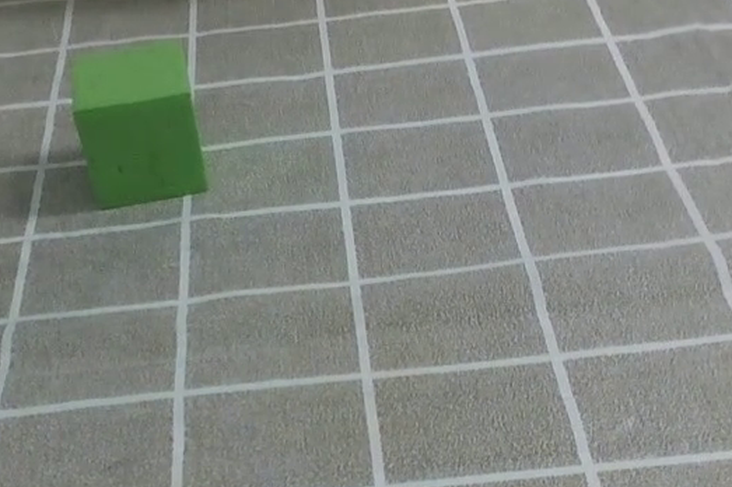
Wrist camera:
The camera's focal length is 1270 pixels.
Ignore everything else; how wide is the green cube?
3.5 centimetres

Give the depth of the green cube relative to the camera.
38.9 centimetres

